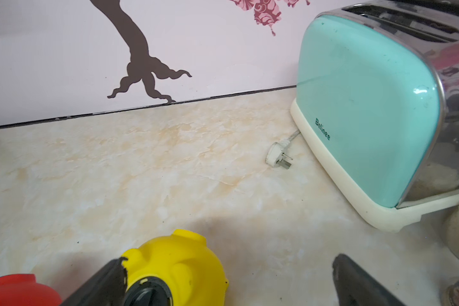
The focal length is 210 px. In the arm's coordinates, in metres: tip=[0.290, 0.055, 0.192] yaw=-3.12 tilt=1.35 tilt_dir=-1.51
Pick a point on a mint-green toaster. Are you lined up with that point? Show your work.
Mint-green toaster: at (396, 117)
Spot straight below the gripper: below the image
Offset right in the image ≈ 0.153 m
Offset up in the image ≈ 0.133 m
Image right, in the arm's axes = (cos(yaw), sin(yaw)) = (cos(-3.12), sin(-3.12)) = (-1.000, -0.022)
Image up, in the arm's axes = (-sin(yaw), cos(yaw)) = (0.022, -1.000)
Move = offset right × image right + offset up × image up = 0.153 × (-1.000, -0.022) + 0.133 × (0.022, -1.000) = (-0.150, -0.136) m
Goal = tip + move = (0.290, 0.055) + (-0.150, -0.136) = (0.140, -0.081) m
Distance to move = √((-0.150)² + (-0.136)²) = 0.202 m
Lined up (within 0.02 m)? 0.202 ≥ 0.02, so no
